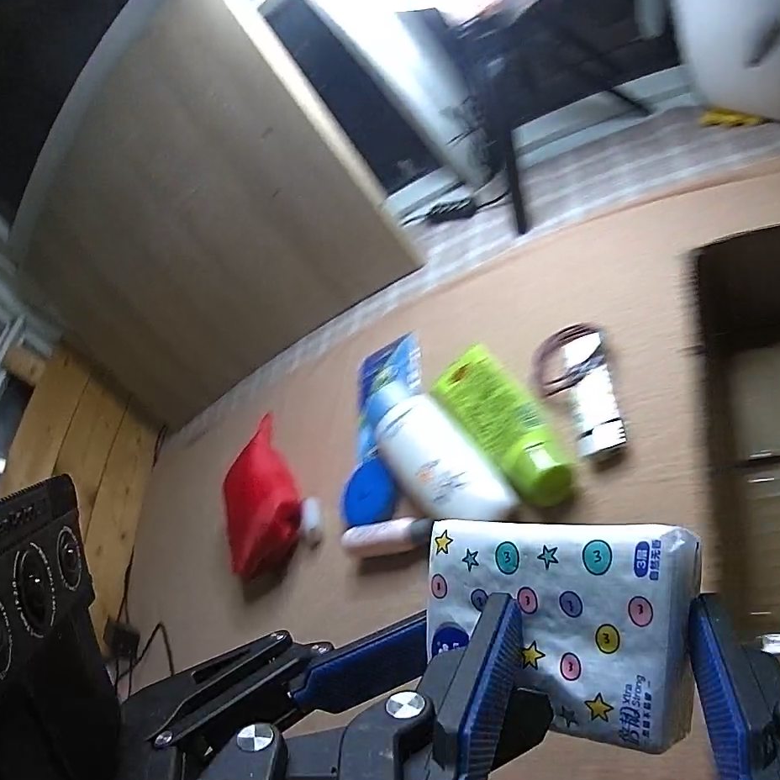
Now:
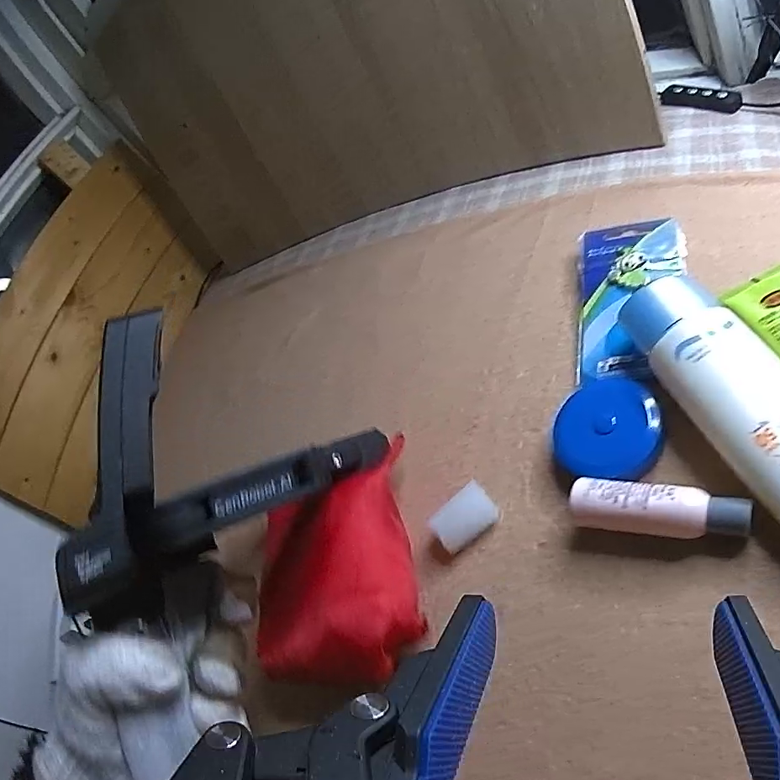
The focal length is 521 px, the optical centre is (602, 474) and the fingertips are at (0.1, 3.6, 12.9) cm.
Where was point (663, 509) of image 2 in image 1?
[386, 536]
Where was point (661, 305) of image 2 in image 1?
[378, 406]
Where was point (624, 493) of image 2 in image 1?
[365, 532]
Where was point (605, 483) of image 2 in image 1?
[360, 528]
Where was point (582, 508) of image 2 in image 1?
[349, 546]
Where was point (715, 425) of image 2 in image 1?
[400, 476]
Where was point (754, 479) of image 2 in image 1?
[422, 504]
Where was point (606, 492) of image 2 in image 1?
[357, 534]
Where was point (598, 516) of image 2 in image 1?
[357, 549]
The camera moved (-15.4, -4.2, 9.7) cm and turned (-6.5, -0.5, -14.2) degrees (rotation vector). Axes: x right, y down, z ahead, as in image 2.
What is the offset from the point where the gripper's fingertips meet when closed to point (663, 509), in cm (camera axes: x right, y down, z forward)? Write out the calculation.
Same point in image 1: (386, 536)
Lens distortion: too large to triangulate
Depth ≈ 19.8 cm
Right of the camera = (x - centre x) * depth / focal length = (663 - 602) * 19.8 / 521 = 2.3 cm
Down from the camera = (y - centre y) * depth / focal length = (509 - 474) * 19.8 / 521 = 1.3 cm
From the fingertips = (right, down, depth) - fingertips = (2.3, 1.3, 19.8) - (0.1, 3.6, 12.9) = (2.2, -2.3, 6.9) cm
Is that point where the fingertips would close? no
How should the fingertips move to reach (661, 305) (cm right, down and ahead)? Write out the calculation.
Same point in image 1: (378, 406)
Lens distortion: too large to triangulate
Depth ≈ 21.9 cm
Right of the camera ≈ 2.6 cm
Down from the camera ≈ -7.4 cm
From the fingertips = (right, down, depth) - fingertips = (2.6, -7.4, 21.9) - (0.1, 3.6, 12.9) = (2.5, -11.0, 9.0) cm
Is that point where the fingertips would close? no
